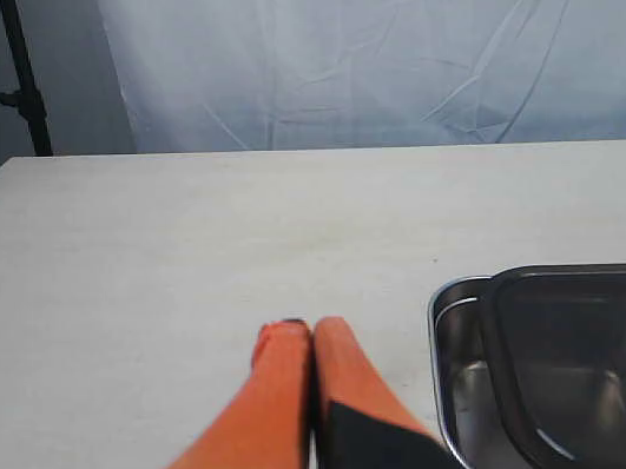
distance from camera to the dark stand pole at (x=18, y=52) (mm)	665
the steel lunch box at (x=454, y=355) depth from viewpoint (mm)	368
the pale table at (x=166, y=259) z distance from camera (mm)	507
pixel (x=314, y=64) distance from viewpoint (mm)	704
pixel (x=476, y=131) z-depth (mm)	735
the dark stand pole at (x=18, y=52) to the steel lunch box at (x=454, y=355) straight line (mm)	595
